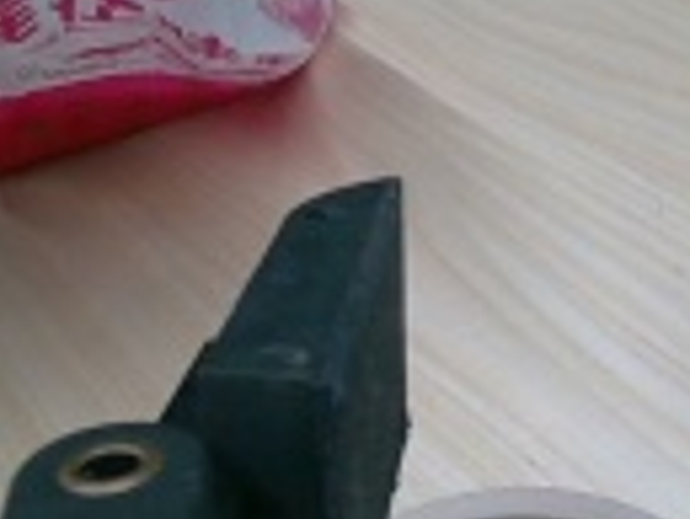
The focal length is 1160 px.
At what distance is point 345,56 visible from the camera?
429 mm

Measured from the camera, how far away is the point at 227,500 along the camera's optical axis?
74mm

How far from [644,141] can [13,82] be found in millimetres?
191

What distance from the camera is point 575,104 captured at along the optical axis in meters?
0.385

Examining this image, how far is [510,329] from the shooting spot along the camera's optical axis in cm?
31.9

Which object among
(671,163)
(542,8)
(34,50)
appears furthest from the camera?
(542,8)

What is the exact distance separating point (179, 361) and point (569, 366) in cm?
10.8

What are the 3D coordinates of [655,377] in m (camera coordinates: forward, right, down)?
(0.297, 0.081, 0.031)

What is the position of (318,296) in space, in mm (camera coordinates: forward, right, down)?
(83, -2, 3)

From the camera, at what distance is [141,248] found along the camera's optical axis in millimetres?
371

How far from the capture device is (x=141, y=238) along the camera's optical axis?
374mm

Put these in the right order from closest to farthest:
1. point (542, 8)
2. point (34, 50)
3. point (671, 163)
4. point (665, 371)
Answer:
1. point (665, 371)
2. point (34, 50)
3. point (671, 163)
4. point (542, 8)

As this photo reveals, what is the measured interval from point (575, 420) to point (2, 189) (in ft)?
0.699

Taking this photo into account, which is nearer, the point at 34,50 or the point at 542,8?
the point at 34,50

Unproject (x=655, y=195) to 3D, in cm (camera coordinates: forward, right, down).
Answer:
(34.6, 9.5, -2.0)

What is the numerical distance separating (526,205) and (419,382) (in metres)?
0.073

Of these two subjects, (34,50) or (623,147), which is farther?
(623,147)

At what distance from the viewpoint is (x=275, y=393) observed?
0.239ft

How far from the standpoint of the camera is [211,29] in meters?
0.358

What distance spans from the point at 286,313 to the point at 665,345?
0.241 metres

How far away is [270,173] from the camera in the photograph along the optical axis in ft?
1.266

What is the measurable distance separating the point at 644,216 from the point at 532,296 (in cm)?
4.6

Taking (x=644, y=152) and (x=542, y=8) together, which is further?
(x=542, y=8)
